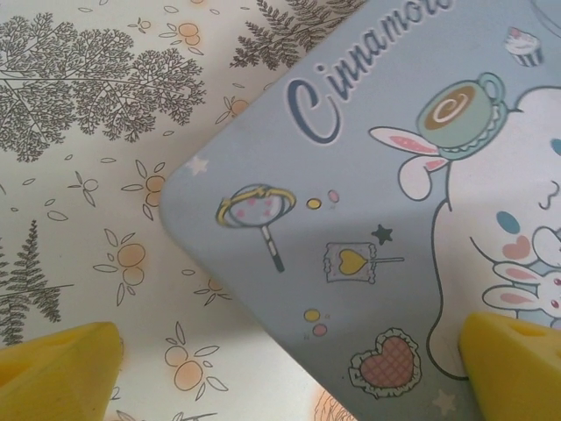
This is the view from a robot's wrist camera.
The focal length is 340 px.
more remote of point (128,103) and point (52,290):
Point (128,103)
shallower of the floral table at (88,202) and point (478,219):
Point (478,219)
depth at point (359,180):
101mm
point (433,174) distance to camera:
103mm
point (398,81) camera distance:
111mm
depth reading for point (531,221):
102mm
